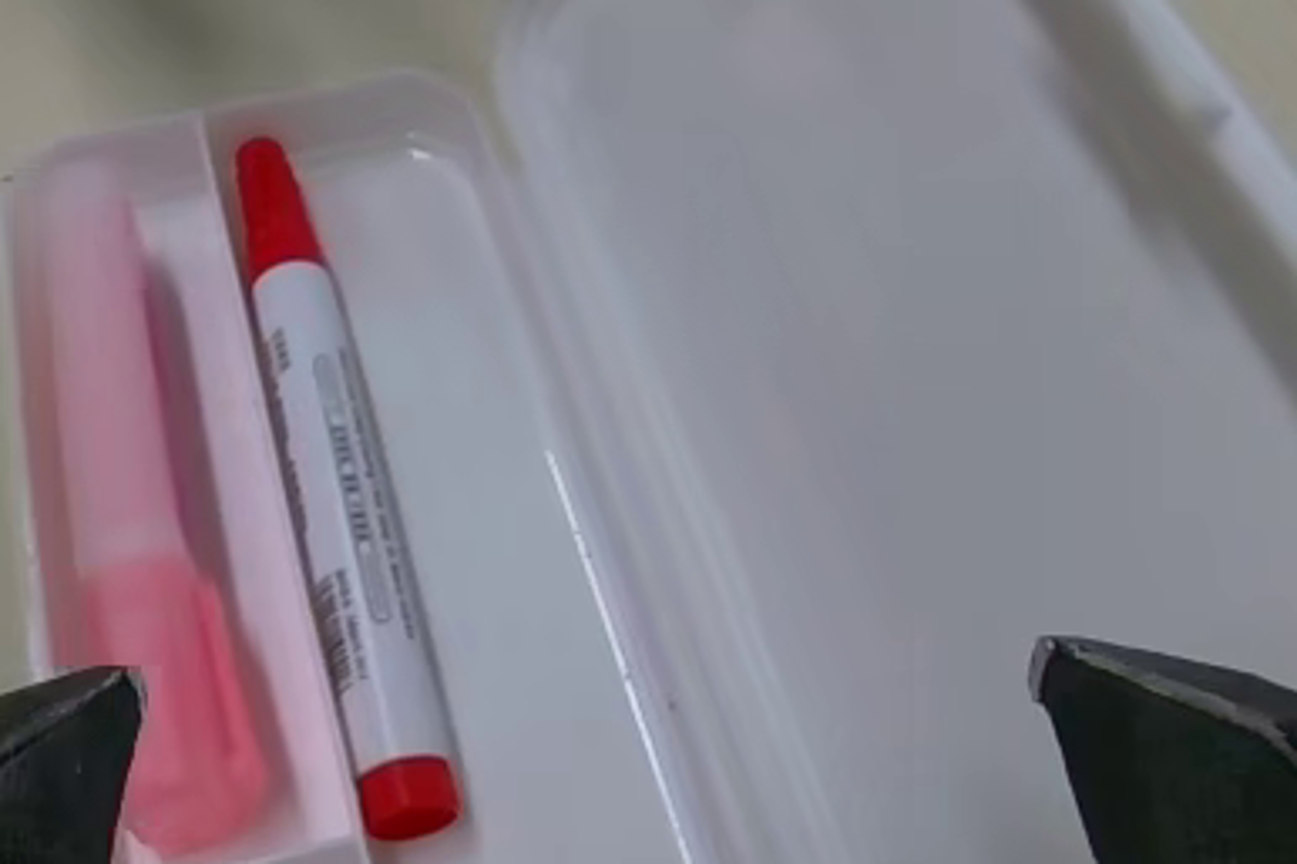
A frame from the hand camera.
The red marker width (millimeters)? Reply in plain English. I'd put it at 15 mm.
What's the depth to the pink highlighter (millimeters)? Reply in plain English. Somewhere near 193 mm.
